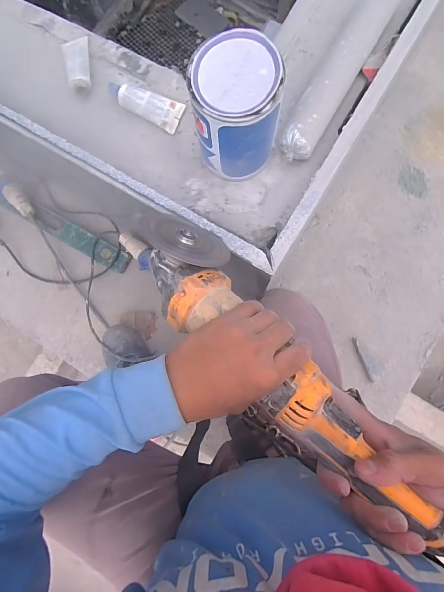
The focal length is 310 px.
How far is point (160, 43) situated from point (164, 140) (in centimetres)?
170.2

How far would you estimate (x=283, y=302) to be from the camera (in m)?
0.596

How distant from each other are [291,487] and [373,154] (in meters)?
0.848

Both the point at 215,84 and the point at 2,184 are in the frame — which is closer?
the point at 215,84

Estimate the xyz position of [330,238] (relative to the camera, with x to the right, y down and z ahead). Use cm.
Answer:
(28.9, -15.3, 81.2)

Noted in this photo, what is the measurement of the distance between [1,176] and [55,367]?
0.738m

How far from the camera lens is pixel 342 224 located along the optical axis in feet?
2.684

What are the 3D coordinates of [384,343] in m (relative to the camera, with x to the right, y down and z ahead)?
(0.410, 0.119, 0.771)

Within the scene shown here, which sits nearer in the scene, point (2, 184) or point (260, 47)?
point (260, 47)

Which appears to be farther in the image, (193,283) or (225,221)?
(225,221)

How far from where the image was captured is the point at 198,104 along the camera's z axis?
0.314m

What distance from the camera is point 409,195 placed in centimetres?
81.3

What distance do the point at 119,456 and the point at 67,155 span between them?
1.306 ft

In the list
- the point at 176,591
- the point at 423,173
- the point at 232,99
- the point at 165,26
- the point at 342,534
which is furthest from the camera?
the point at 165,26

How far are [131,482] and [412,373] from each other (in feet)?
2.311

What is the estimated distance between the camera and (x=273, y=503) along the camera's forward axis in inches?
11.87

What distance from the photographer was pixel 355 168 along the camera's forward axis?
0.832 m

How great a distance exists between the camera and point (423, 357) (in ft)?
2.508

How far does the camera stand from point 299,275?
31.92 inches

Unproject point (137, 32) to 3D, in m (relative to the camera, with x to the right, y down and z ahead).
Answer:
(-0.473, -1.477, 1.713)

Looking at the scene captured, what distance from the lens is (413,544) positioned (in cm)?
22.5

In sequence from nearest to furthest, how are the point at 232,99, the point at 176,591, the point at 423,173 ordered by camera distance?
the point at 176,591 < the point at 232,99 < the point at 423,173

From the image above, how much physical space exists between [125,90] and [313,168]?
287 millimetres
